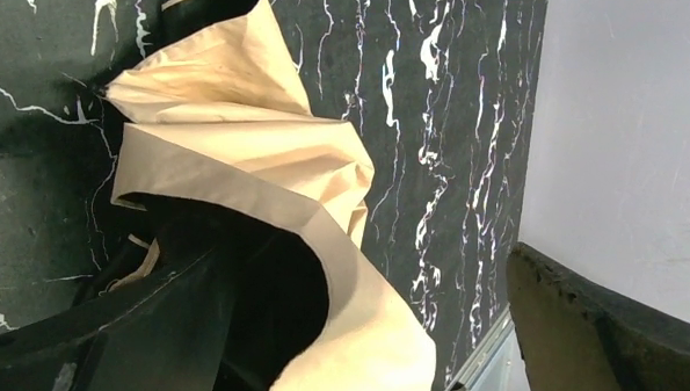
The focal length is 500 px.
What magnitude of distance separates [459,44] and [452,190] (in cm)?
13.4

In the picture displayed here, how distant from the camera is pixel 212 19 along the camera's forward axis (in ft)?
0.677

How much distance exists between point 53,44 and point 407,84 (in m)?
0.225

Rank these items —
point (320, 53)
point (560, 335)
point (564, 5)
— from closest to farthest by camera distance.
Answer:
point (560, 335) → point (320, 53) → point (564, 5)

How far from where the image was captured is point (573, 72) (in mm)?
544

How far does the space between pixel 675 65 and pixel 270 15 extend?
1.525ft

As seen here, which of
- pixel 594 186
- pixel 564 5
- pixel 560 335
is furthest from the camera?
pixel 594 186

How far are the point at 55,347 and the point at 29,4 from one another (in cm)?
13.9

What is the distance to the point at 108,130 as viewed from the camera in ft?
0.634

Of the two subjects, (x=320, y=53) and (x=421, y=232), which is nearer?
(x=320, y=53)

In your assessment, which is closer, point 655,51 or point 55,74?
point 55,74

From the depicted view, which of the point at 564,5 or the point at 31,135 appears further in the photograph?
the point at 564,5

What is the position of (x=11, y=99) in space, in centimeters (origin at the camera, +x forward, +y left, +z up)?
(16.5, 10.7, 3.1)

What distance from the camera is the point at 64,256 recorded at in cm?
19.5

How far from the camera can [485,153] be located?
1.607 feet

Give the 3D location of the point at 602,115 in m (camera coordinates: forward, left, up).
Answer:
(0.545, -0.292, 0.090)

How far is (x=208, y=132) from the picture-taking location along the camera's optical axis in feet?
0.566

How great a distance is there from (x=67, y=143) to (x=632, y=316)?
0.183 m

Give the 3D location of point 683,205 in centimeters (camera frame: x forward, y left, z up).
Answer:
(53.2, -37.7, -1.2)

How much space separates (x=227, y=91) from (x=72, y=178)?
0.066 m

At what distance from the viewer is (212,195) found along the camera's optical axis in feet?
0.463

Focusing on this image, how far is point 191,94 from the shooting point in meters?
0.201

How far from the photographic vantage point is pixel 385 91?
32.6 centimetres
